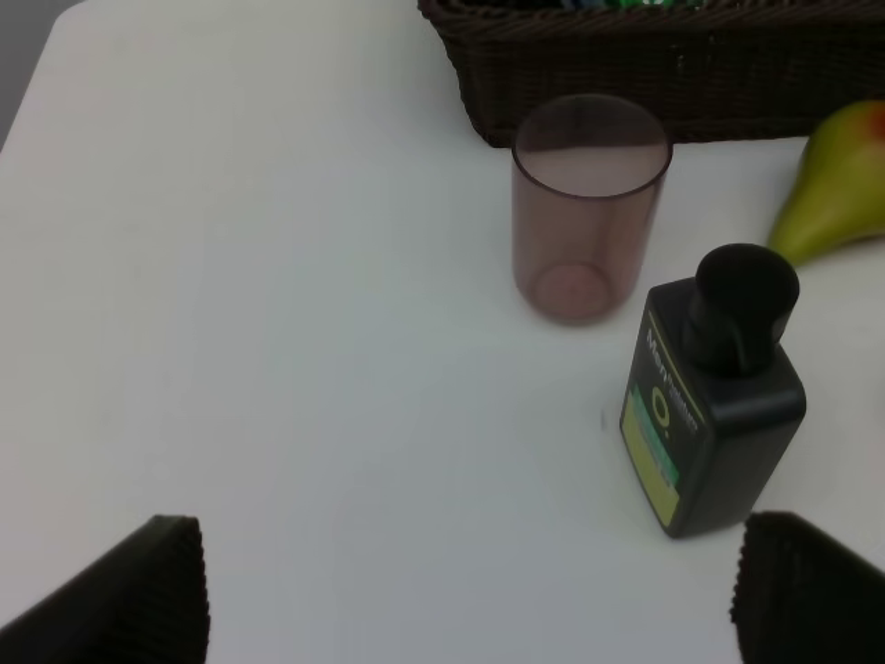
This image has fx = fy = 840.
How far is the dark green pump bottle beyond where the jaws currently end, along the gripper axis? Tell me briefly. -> That'd be 13.5 centimetres.
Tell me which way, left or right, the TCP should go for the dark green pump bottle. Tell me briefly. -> That's right.
